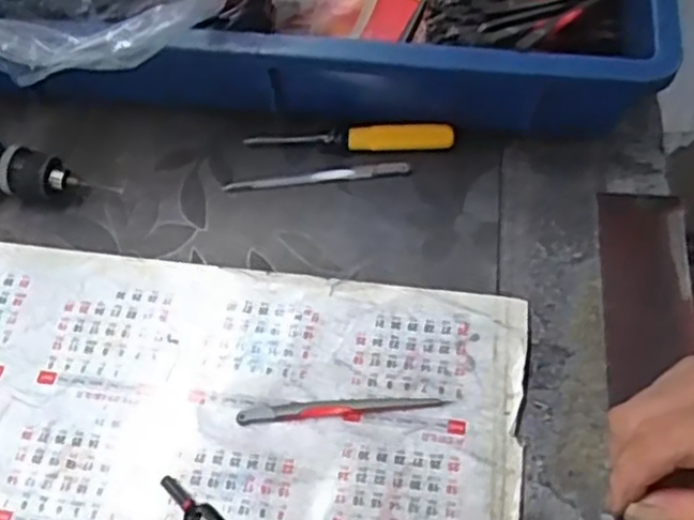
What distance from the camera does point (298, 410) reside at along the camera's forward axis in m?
0.388

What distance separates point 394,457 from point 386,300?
0.277 feet

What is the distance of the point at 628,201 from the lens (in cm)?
43.8

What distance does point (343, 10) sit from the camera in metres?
0.506

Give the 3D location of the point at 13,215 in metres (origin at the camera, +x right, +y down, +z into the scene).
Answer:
(-0.197, -0.026, 0.448)

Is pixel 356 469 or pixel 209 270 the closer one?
pixel 356 469

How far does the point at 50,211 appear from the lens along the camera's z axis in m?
0.447

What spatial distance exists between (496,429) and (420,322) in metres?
0.068

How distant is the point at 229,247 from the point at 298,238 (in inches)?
1.56

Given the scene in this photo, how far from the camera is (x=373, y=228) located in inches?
17.15

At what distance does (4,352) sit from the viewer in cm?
40.8

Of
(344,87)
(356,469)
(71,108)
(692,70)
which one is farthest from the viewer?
(692,70)

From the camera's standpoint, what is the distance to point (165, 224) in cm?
44.2

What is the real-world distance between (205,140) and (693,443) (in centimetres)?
31.6

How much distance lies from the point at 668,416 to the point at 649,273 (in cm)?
11.6

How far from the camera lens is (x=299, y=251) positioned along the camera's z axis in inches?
17.08

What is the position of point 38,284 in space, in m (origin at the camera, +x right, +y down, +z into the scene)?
(-0.174, 0.014, 0.427)

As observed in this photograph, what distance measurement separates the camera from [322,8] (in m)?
0.504

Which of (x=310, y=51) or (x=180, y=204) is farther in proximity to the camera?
(x=180, y=204)

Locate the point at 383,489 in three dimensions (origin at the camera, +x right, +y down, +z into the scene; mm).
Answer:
(18, 112, 370)

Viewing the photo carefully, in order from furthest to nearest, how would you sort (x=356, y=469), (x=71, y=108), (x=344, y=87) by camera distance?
(x=71, y=108)
(x=344, y=87)
(x=356, y=469)

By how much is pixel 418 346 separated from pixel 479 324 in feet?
0.113

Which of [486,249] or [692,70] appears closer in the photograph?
[486,249]
